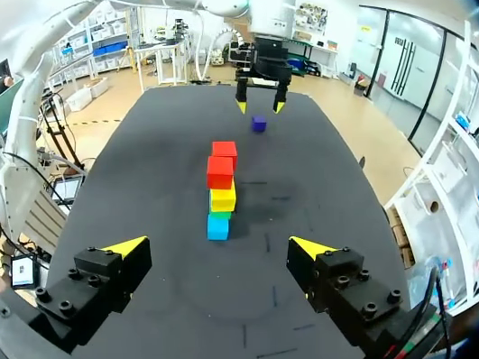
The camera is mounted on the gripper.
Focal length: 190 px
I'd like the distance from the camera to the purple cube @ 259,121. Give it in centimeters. 47.6 cm
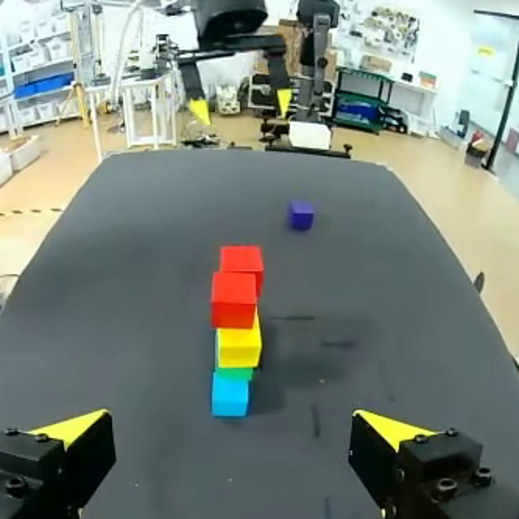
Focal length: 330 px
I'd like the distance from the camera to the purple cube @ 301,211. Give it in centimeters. 47.6 cm
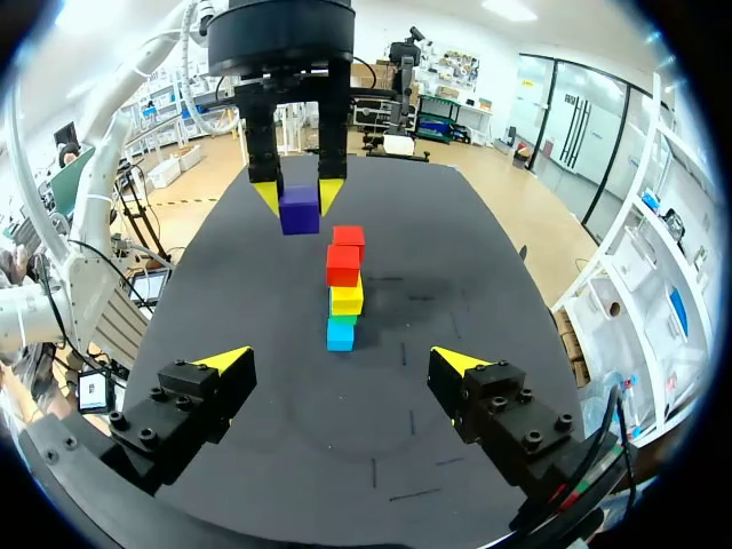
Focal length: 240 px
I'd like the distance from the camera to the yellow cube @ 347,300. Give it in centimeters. 23.5 cm
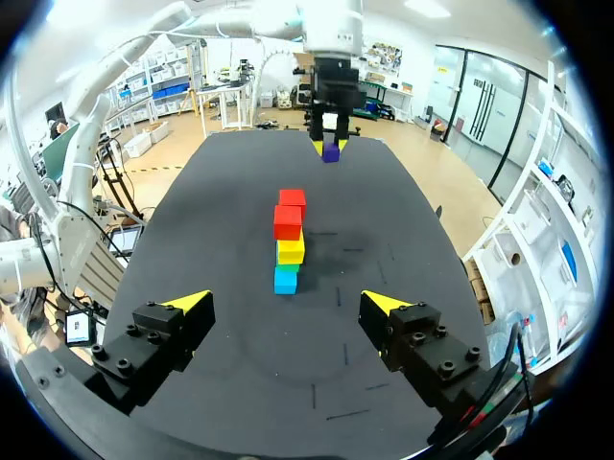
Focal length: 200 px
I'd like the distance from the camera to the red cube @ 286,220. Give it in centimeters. 22.5 cm
